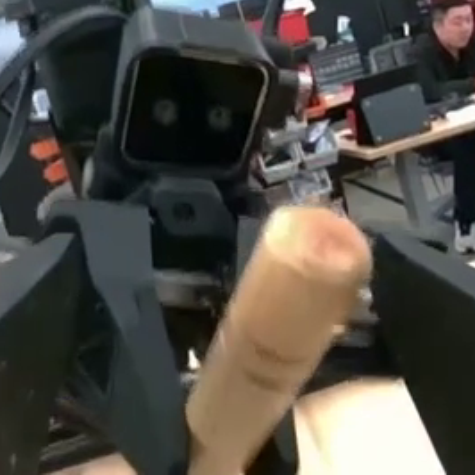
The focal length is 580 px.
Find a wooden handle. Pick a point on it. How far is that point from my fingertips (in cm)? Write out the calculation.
Where the fingertips would meet: pixel (222, 254), depth ≈ 10.9 cm
Wooden handle: pixel (311, 261), depth ≈ 7.8 cm
Ahead = object depth − fingertip depth = 7.8 − 10.9 = -3.1 cm
Right of the fingertips ≈ 0.9 cm
Down from the fingertips ≈ -0.4 cm
Distance = √(ahead² + right² + down²) = √((-3.1)² + 0.9² + (-0.4)²) = 3.3 cm
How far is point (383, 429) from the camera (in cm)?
52.4
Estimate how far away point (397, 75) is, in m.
2.236
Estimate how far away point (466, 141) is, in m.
2.868
